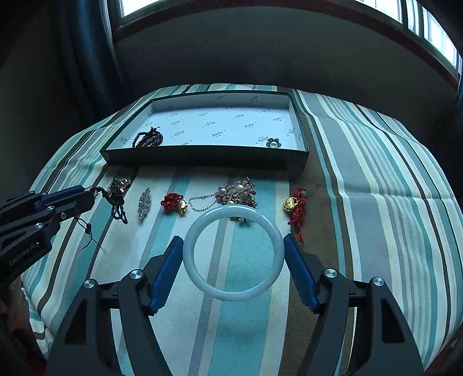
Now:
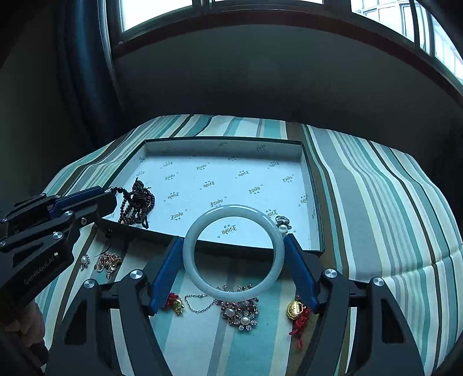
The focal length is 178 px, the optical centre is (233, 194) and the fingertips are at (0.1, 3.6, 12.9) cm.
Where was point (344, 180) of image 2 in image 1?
[329, 125]
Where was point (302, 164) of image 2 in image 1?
[289, 109]
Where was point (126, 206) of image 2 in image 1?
[137, 142]
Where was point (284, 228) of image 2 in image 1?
[274, 144]
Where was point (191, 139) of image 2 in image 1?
[195, 94]
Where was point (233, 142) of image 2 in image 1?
[230, 95]
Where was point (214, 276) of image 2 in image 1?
[216, 178]
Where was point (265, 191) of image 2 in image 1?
[258, 126]
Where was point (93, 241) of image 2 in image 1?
[103, 177]
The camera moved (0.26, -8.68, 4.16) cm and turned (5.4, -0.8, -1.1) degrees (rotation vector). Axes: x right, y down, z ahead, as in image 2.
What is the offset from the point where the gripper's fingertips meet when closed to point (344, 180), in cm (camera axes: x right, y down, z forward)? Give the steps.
Same point in image 1: (329, 125)
Lens distortion: too large to triangulate
Depth ≈ 27.5 cm
Right of the camera ≈ 20.1 cm
Down from the camera ≈ -2.6 cm
From the fingertips = (right, down, depth) - fingertips = (20.1, -2.6, 27.5) - (0.1, 3.6, 12.9) = (20.0, -6.2, 14.6) cm
Between the fingers? no
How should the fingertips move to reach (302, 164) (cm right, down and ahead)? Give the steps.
Same point in image 1: (289, 109)
Lens distortion: too large to triangulate
Depth ≈ 29.4 cm
Right of the camera ≈ 12.1 cm
Down from the camera ≈ -5.3 cm
From the fingertips = (right, down, depth) - fingertips = (12.1, -5.3, 29.4) - (0.1, 3.6, 12.9) = (12.0, -8.9, 16.5) cm
Between the fingers? no
